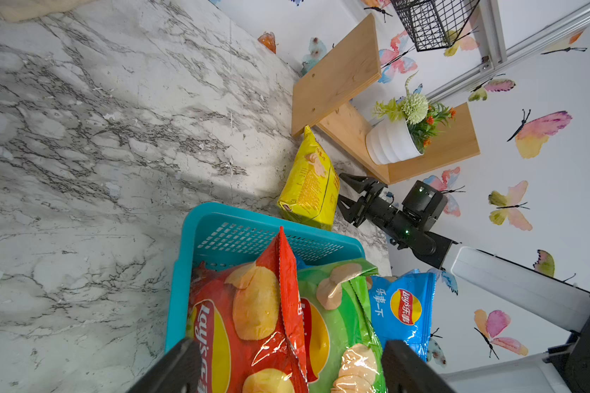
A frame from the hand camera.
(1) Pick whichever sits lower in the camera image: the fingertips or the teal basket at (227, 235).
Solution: The fingertips.
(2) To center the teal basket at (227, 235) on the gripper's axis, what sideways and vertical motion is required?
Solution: 3.2 inches to the left, 2.9 inches down.
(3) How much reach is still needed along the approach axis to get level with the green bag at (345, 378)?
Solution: 2.8 inches.
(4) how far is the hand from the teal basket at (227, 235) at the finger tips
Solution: 9.1 inches.
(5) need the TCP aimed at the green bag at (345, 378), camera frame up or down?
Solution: Down.
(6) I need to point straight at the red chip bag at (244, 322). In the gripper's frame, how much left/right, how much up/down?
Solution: 1.3 inches to the left, 1.9 inches down.
